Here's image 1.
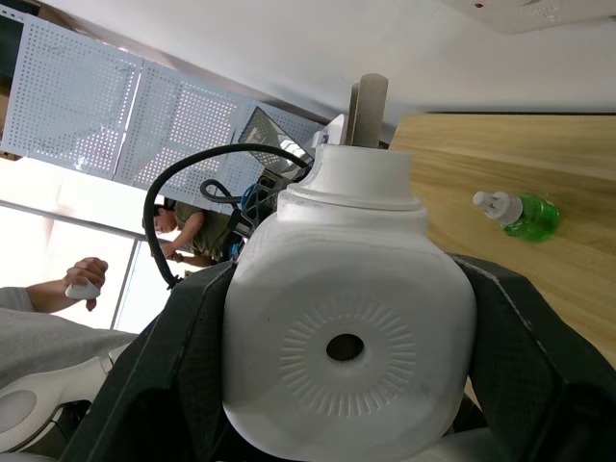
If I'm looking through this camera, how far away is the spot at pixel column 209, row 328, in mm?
~74 millimetres
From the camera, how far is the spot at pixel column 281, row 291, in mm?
~75 millimetres
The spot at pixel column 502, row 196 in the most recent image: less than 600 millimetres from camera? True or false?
True
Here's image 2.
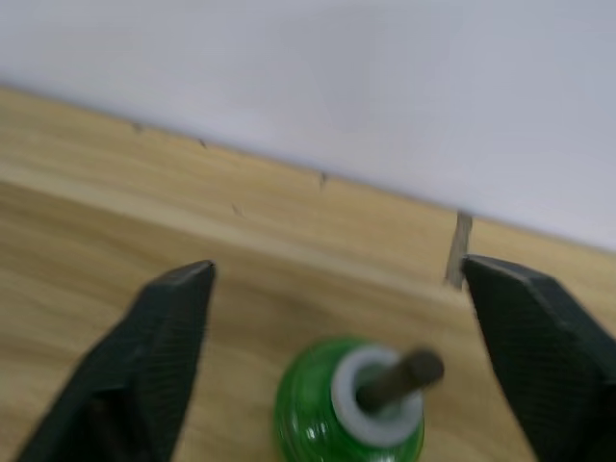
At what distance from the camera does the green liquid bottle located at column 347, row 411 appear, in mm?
~95 millimetres
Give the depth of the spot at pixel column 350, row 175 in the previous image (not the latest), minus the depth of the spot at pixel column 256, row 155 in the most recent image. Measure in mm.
-120 millimetres
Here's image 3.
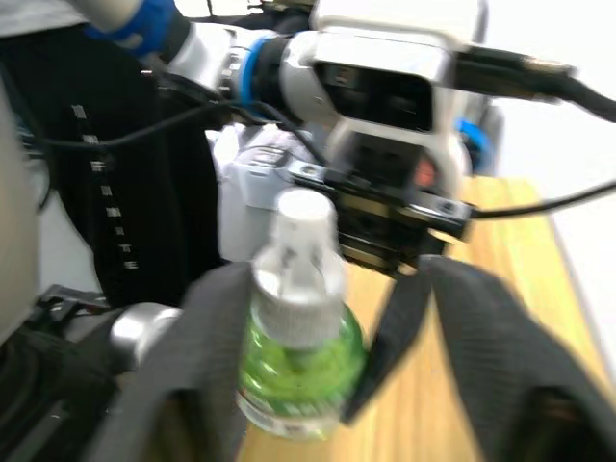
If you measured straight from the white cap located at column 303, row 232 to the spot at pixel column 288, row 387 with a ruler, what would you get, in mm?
~48 millimetres
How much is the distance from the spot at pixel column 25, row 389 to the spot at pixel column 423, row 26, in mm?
~306 millimetres
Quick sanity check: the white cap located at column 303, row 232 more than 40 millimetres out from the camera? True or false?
True
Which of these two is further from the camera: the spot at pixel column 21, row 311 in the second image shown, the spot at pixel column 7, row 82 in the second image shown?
The spot at pixel column 7, row 82 in the second image shown
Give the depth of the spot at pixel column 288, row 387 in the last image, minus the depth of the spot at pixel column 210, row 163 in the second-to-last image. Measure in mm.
-86 millimetres
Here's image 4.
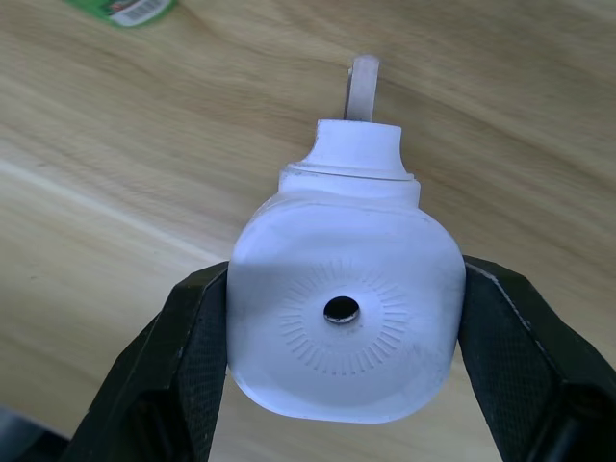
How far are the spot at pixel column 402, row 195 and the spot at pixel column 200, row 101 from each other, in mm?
~79 millimetres
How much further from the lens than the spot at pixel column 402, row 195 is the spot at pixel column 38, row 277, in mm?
~66 millimetres
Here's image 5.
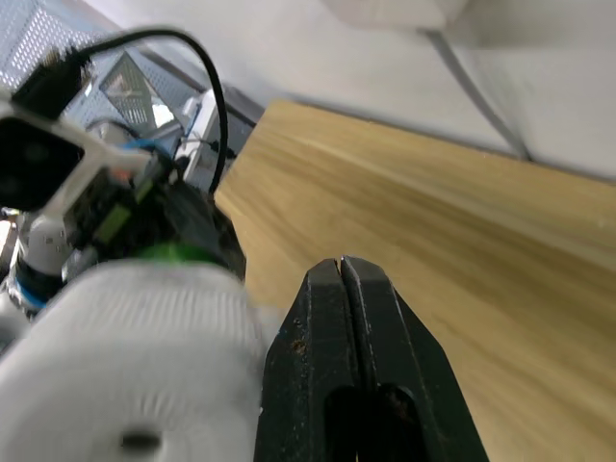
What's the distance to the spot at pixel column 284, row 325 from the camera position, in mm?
~70 millimetres
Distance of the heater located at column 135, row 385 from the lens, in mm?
~73 millimetres
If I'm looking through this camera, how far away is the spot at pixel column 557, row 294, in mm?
~262 millimetres
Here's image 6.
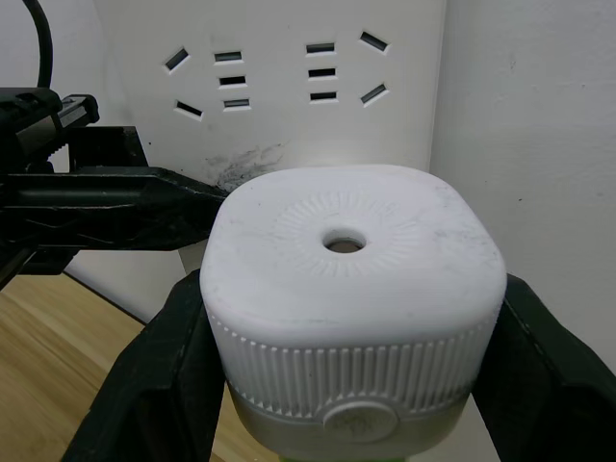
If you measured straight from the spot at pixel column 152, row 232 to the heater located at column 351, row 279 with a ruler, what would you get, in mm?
~70 millimetres
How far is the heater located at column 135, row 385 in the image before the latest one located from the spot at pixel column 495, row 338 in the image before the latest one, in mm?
~275 millimetres
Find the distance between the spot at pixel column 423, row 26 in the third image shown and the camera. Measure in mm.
~113 millimetres
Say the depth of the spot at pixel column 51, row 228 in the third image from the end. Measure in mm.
~144 millimetres
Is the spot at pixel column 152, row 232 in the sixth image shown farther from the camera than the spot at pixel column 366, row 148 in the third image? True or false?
False
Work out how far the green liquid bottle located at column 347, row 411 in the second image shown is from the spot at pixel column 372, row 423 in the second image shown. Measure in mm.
~7 millimetres
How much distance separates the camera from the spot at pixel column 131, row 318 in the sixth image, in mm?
~402 millimetres
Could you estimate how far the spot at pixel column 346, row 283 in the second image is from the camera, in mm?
~166 millimetres
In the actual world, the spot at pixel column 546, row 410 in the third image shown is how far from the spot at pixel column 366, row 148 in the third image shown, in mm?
~116 millimetres
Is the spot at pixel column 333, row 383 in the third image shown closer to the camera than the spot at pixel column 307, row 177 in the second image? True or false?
True
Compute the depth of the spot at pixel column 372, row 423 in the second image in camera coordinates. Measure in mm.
~94 millimetres
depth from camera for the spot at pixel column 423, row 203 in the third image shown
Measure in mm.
~142 millimetres
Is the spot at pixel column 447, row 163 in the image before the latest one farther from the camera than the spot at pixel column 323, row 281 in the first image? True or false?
True
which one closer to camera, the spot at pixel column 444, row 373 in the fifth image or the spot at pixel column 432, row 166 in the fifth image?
The spot at pixel column 444, row 373 in the fifth image
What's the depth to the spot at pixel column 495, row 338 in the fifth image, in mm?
~281 millimetres
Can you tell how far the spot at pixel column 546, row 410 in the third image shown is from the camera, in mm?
~66 millimetres
